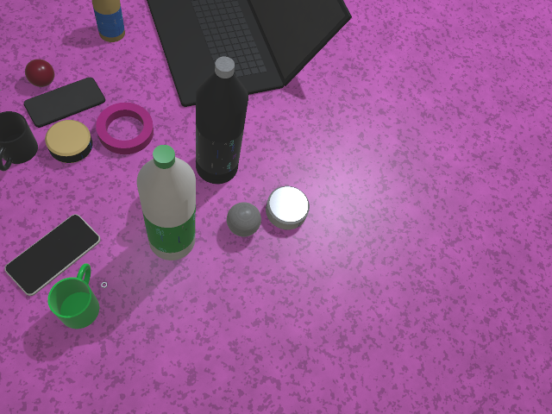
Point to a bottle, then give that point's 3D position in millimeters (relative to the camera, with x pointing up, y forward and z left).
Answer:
(220, 122), at (141, 865, 93)

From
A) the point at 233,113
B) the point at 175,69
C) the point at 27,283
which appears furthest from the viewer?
the point at 175,69

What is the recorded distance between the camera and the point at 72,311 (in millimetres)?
903

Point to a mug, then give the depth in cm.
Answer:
(18, 147), 97.1 cm

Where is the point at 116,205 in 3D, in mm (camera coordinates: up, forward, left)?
(3, 1006, 311)

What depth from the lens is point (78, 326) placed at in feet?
2.89

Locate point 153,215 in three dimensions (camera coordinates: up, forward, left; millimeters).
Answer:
(-13, 803, 191)

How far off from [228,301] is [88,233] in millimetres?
291

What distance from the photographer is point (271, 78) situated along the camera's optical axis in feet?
3.88

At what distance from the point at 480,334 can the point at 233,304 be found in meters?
0.48

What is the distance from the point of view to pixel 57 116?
1.06 m

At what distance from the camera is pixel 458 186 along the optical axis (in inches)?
44.88

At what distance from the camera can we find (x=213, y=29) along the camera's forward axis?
1220 mm

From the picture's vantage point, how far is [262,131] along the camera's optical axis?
113.0 cm

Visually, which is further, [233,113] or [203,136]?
[203,136]

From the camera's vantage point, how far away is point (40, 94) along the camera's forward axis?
108.2 centimetres

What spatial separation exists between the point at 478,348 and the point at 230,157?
59.5 cm

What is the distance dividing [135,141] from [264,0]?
18.79 inches

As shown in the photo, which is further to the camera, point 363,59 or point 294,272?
point 363,59
